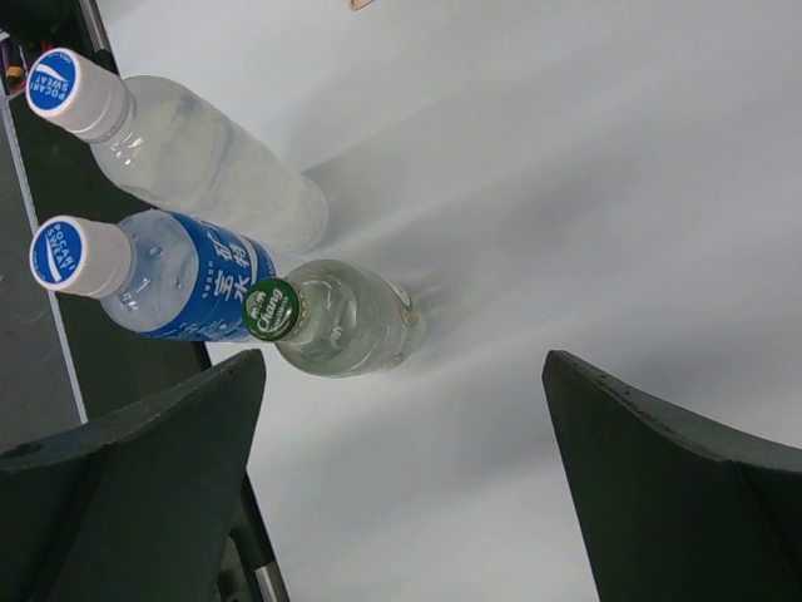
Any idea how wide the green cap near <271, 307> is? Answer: It's about 2.5 cm across.
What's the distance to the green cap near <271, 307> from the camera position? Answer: The camera is 20.3 cm from the green cap near <271, 307>.
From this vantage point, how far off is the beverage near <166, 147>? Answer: 23.2 cm or so.
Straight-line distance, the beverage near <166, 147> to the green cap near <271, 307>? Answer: I get 10.1 cm.
